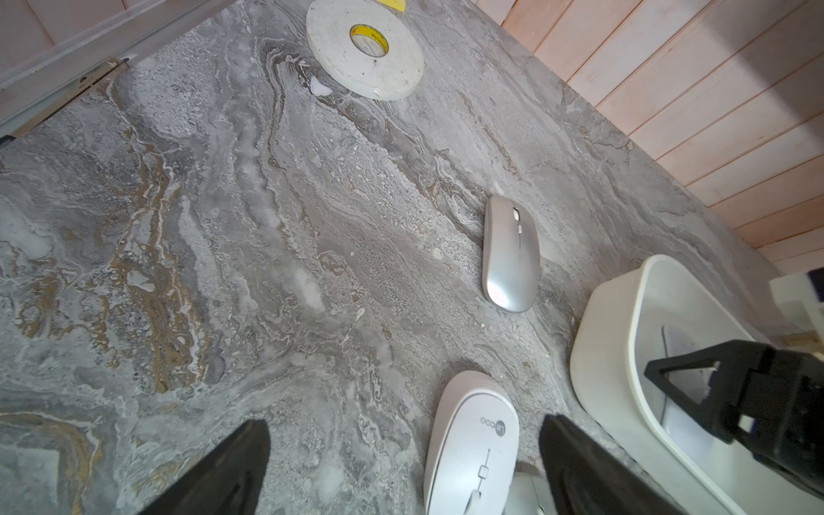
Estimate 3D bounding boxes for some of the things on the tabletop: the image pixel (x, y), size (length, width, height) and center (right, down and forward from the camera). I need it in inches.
silver computer mouse: [510, 276], [3.9, 2.1, 1.0], [3.4, -0.1, 10.6] in

